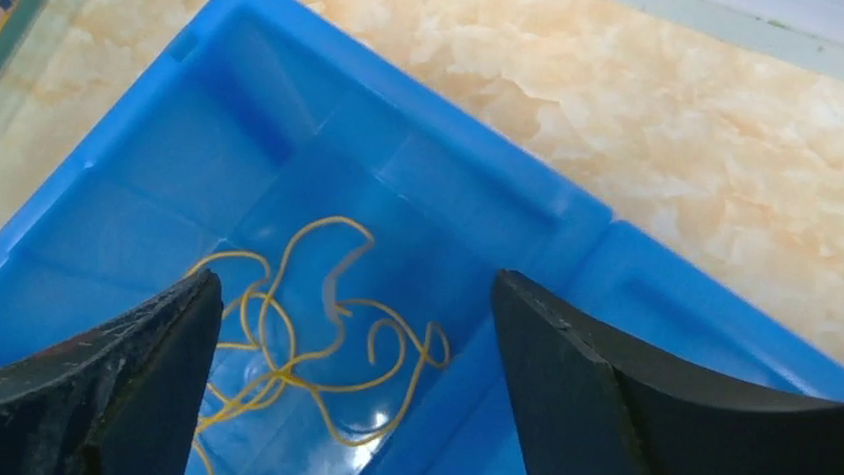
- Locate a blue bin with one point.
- (549, 210)
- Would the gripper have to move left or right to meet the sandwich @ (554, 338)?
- not in frame
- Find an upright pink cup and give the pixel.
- upright pink cup not visible
